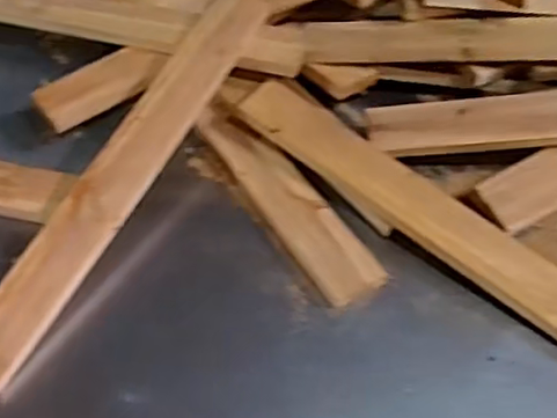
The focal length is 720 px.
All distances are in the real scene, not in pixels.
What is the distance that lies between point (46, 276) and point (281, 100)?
33.6 centimetres

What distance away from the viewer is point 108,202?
725mm

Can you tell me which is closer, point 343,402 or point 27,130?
point 343,402

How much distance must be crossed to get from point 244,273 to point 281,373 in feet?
0.375

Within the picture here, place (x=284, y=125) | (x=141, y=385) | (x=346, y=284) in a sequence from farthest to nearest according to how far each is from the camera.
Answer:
(x=284, y=125)
(x=346, y=284)
(x=141, y=385)

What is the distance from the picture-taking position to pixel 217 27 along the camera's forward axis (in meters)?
0.818

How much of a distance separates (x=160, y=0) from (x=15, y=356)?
0.487 metres

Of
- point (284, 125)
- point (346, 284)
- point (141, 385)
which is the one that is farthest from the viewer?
point (284, 125)

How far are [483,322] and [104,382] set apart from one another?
36.7 centimetres

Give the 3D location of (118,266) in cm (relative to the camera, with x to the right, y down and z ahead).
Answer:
(-16.3, 5.9, 73.0)

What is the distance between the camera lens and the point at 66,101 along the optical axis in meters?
0.811

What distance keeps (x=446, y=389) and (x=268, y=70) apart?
397 mm

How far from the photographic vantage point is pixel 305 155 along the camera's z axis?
0.807 m

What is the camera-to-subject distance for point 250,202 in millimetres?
797

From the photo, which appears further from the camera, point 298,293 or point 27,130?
point 27,130

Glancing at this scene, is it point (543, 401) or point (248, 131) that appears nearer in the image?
point (543, 401)

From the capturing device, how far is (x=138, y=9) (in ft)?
2.969

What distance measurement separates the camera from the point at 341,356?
69.3cm

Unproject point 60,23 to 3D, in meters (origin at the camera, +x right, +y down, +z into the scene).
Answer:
(-0.272, -0.231, 0.881)

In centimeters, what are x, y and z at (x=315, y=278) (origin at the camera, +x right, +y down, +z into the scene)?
(3.7, 7.0, 73.9)

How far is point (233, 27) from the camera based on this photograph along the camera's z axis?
32.39 inches

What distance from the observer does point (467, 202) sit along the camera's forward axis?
0.805 meters

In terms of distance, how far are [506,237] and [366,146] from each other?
0.175 meters
